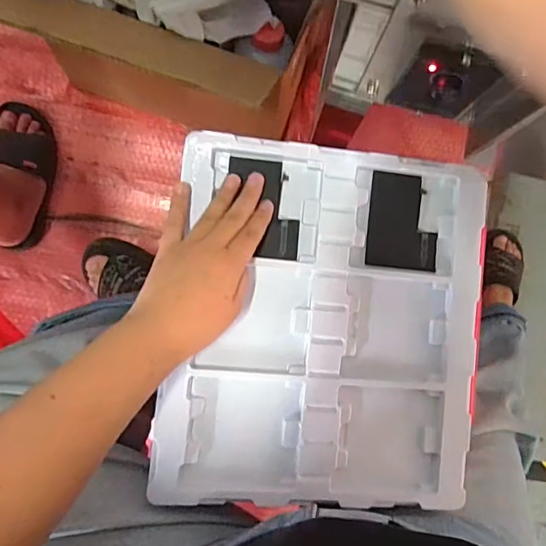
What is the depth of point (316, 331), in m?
0.427
